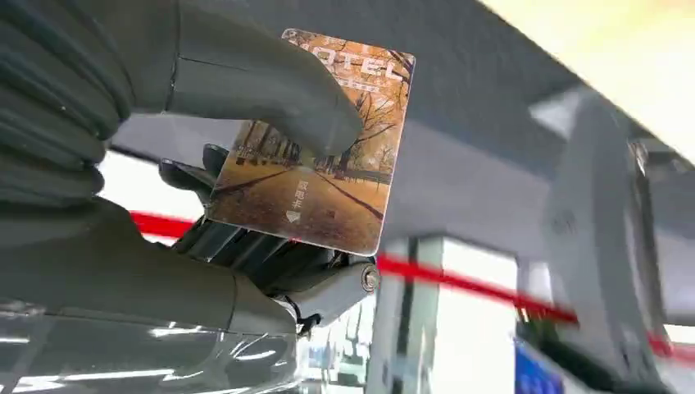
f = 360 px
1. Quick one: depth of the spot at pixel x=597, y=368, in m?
Around 1.026 m.
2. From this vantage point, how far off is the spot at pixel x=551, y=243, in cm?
Around 133.8 cm.
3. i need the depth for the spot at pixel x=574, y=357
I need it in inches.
Around 42.4 in.
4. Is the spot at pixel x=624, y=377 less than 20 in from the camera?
No.
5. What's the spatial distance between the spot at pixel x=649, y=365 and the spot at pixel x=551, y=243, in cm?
Around 45.6 cm.
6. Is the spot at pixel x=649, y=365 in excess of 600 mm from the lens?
Yes.
